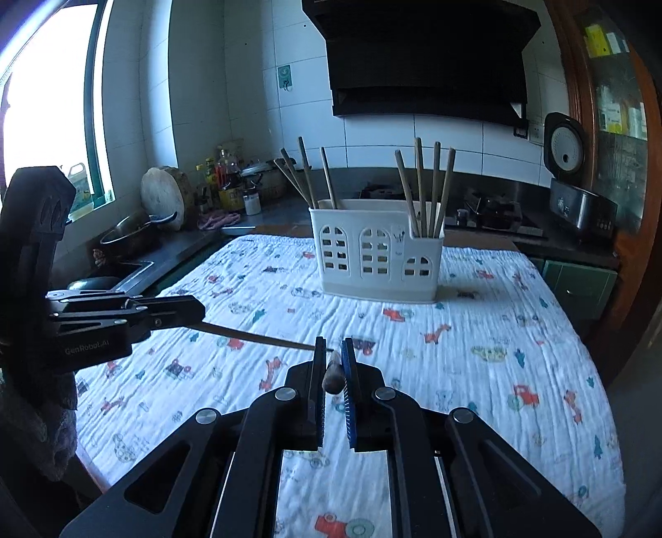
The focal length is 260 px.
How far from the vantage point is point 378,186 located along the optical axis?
3.273 feet

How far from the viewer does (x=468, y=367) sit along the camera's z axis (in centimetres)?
25.6

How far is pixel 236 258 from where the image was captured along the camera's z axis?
1.935 ft

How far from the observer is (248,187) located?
1.07m

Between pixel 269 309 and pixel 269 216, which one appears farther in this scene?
pixel 269 216

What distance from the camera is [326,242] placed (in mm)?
379

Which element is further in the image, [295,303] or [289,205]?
[289,205]

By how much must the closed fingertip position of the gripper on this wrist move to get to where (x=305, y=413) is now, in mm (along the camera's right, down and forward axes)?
(-9, 6, -55)

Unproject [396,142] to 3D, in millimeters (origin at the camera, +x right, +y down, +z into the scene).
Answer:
(308, -641, 1020)

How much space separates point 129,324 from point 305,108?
50.27 inches

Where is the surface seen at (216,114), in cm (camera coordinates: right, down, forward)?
(-60.5, -89.2, 104.6)

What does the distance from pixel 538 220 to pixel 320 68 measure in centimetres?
118.8

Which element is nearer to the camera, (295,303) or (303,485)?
(303,485)

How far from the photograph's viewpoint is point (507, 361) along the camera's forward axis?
24.9 cm

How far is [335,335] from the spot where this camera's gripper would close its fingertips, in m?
0.20

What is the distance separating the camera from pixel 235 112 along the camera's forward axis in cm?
112.1

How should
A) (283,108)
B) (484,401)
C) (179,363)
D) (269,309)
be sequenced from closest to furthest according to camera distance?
(484,401)
(179,363)
(269,309)
(283,108)

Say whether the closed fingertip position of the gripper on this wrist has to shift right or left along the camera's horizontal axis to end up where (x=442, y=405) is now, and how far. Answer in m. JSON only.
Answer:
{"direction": "right", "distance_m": 0.114}

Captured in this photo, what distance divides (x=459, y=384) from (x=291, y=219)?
0.76 meters

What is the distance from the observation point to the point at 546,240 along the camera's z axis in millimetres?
601

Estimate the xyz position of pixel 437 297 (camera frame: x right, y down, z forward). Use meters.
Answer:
(0.171, 0.024, 0.382)

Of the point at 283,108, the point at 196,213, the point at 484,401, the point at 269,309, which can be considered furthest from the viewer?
the point at 283,108

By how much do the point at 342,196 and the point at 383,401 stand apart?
1097 mm

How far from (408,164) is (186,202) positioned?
0.97m

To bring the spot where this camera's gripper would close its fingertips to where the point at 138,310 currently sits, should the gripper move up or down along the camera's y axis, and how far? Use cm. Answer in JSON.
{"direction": "up", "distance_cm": 1.9}

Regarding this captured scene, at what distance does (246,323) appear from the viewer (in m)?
0.37

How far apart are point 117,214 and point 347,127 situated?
3.833 feet
